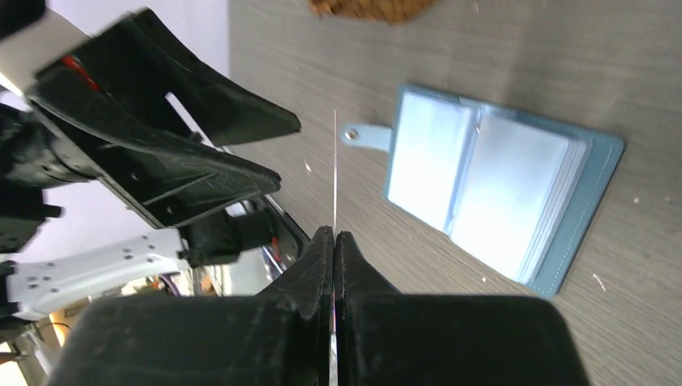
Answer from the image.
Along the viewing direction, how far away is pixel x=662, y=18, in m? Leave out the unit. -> 0.155
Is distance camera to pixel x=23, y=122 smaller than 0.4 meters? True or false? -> true
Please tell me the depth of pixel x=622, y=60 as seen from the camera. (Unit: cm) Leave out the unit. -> 16.8
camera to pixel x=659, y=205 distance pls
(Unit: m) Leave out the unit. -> 0.167
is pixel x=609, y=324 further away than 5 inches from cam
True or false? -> true
